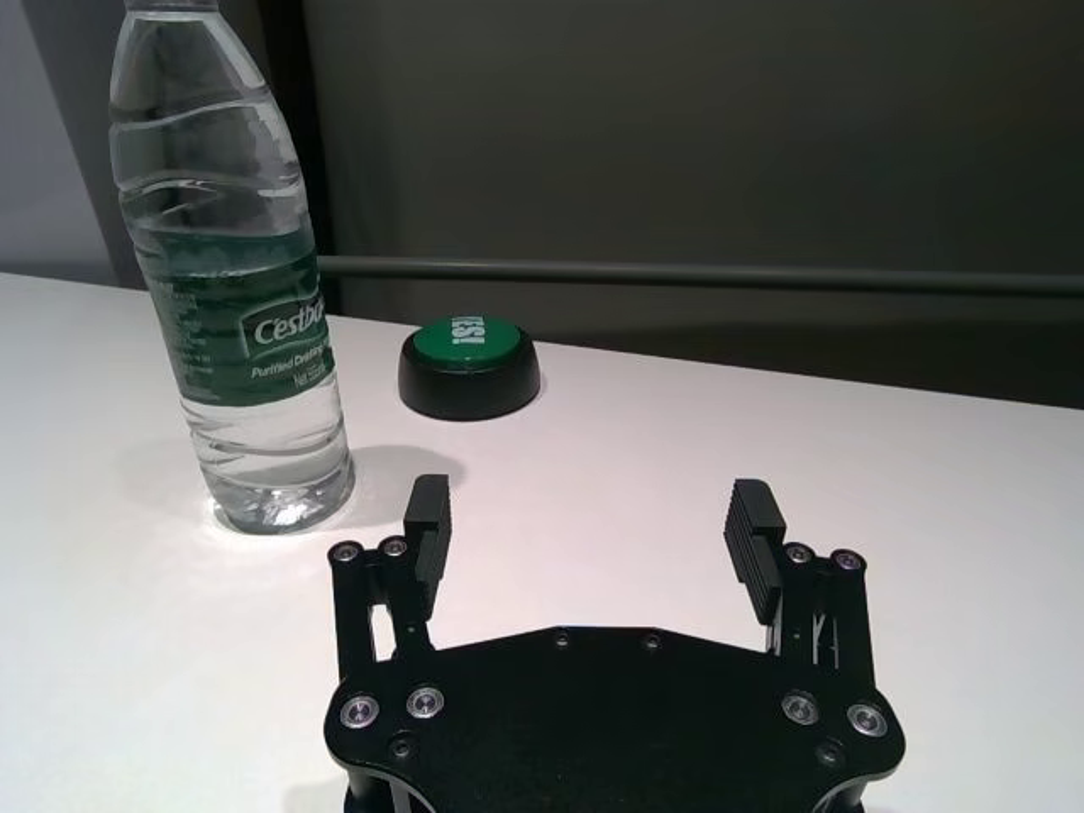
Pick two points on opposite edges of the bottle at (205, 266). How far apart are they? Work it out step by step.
Physical span ~ 5.7 cm
Edges: (147, 281), (312, 239)
Span in pixels = sqrt((312 - 147)**2 + (281 - 239)**2) = 170 px
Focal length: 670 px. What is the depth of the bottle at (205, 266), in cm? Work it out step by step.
Depth = focal length * physical span / span in pixels = 670 * 5.7 / 170 = 22.5 cm
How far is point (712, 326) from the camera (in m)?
0.93
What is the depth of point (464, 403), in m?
0.37
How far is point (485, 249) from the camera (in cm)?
90.3
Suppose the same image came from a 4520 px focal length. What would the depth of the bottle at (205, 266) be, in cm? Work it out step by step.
Depth = focal length * physical span / span in pixels = 4520 * 5.7 / 170 = 151.6 cm
